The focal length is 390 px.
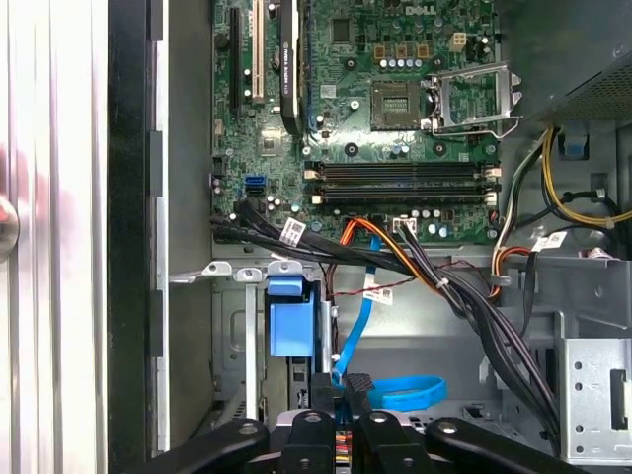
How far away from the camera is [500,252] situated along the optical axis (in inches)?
12.39

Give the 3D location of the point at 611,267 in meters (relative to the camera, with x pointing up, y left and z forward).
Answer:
(-0.013, -0.156, 0.202)

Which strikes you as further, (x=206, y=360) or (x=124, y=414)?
(x=206, y=360)

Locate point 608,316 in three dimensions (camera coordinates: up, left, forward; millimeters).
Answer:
(-40, -156, 204)

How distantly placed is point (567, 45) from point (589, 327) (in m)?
0.176

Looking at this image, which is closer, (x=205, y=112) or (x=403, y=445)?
(x=403, y=445)

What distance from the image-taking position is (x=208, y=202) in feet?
1.069

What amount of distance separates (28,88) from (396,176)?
35.2cm

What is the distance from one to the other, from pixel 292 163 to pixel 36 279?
26.4 cm

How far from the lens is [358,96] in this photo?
33.9cm

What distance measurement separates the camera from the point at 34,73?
365 millimetres

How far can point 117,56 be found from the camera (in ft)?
0.599

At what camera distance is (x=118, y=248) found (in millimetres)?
182

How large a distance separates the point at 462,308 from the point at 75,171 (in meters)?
0.357

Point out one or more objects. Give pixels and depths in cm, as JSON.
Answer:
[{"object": "green motherboard", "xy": [395, 110], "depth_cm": 33.7}, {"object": "case floor", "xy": [416, 346], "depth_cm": 35.0}]

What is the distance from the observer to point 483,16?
336 millimetres

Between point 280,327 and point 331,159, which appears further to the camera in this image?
point 331,159

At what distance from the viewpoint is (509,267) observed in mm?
304
